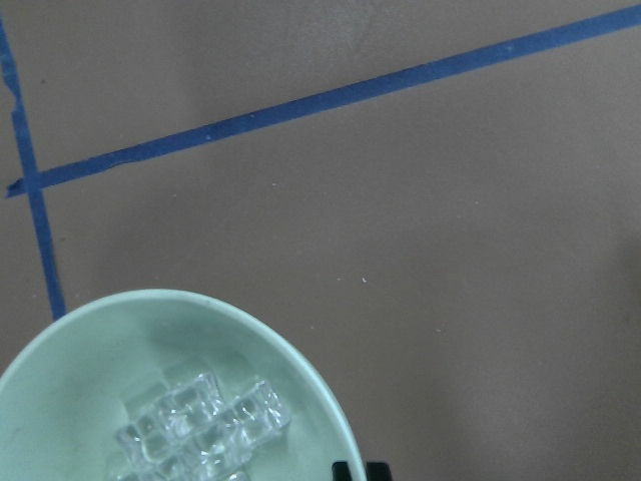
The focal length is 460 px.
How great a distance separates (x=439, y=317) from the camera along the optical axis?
25.1 centimetres

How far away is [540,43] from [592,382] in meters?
0.180

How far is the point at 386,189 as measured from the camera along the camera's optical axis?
25.3 cm

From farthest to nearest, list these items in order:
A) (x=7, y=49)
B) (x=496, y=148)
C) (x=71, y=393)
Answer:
(x=7, y=49), (x=496, y=148), (x=71, y=393)

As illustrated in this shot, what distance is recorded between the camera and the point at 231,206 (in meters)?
0.264

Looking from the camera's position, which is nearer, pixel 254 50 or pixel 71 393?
pixel 71 393

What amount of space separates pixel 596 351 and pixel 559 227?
0.220 feet

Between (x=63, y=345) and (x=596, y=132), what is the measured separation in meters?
0.269

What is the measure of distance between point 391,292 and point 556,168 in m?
0.108

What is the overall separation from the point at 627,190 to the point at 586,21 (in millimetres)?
90

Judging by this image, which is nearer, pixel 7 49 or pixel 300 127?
pixel 300 127

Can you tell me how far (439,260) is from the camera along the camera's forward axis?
0.822 ft

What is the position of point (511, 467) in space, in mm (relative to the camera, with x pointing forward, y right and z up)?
(247, 101, -122)

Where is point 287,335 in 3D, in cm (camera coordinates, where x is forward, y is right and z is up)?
(26.1, -1.9, -5.4)

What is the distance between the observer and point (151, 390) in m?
0.200

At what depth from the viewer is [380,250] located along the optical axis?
0.254m

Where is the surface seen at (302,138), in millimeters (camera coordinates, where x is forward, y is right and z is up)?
(259, -10, 56)

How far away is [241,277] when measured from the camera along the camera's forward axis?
0.866 ft

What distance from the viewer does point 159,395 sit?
0.200 metres

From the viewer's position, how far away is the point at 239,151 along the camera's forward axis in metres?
0.263

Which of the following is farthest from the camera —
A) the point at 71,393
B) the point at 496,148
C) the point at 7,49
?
the point at 7,49

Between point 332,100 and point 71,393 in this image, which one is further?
point 332,100
